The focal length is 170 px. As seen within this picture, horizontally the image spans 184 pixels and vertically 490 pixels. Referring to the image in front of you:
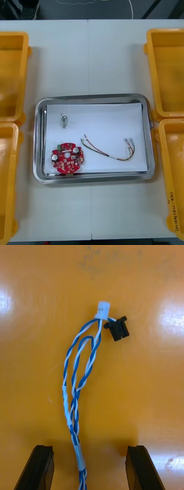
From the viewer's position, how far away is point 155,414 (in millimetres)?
102

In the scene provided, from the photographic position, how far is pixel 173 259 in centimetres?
8.5

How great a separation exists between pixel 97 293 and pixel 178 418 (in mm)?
90

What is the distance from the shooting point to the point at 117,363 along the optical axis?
9.6cm

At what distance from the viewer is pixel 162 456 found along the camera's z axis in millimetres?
108

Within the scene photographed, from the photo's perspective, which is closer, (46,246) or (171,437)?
(46,246)

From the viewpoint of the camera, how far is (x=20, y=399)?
0.328 feet

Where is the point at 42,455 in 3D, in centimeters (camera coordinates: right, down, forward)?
(-2.7, 4.9, 9.0)

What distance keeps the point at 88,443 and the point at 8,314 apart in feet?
0.30

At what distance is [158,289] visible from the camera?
0.289 ft

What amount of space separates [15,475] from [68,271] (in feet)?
0.44

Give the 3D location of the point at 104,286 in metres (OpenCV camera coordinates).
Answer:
(0.007, -0.043, 0.088)

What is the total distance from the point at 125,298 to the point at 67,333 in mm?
37

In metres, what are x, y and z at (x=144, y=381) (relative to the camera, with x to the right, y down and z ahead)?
(0.031, 0.008, 0.098)

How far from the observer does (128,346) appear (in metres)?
0.09

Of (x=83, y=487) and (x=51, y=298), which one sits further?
(x=83, y=487)

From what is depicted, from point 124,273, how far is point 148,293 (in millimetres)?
17

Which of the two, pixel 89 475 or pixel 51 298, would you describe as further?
pixel 89 475

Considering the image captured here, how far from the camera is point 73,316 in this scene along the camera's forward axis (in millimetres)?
91

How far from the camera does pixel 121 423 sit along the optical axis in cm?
10.3

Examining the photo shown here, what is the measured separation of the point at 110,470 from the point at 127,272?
12.3cm
